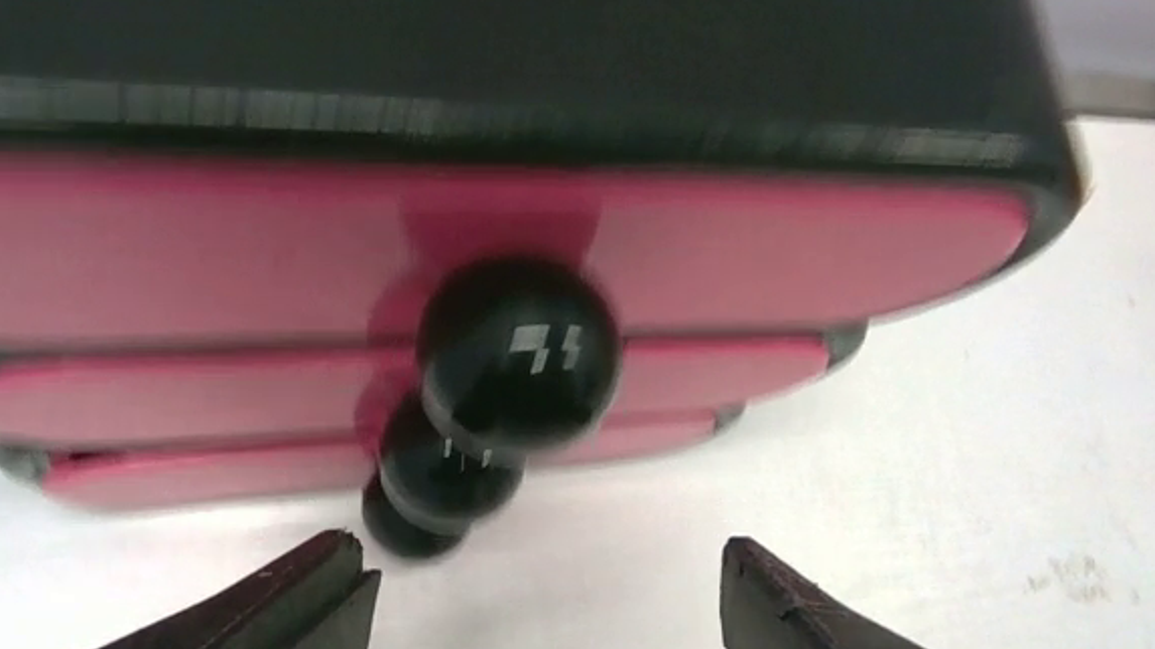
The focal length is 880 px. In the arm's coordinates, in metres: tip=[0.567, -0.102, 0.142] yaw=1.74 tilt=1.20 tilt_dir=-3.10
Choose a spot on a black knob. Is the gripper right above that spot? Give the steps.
Black knob: pixel (519, 325)
Spot straight below the gripper: (432, 621)
Error right in the picture ≈ -0.014 m (measured parallel to the ground, though from here the point appears right of the landing spot)
Error up in the picture ≈ 0.023 m
Picture right, in the arm's axes = (cos(yaw), sin(yaw)) = (cos(1.74), sin(1.74)) = (-0.168, 0.986)
Picture up, in the arm's axes = (-sin(yaw), cos(yaw)) = (-0.986, -0.168)
Move = error right × picture right + error up × picture up = -0.014 × (-0.168, 0.986) + 0.023 × (-0.986, -0.168) = (-0.020, -0.018) m
New position = tip + move = (0.567, -0.102) + (-0.020, -0.018) = (0.547, -0.120) m
Distance to move = √((-0.020)² + (-0.018)²) = 0.027 m
Lined up (within 0.02 m)? 0.027 ≥ 0.02, so no
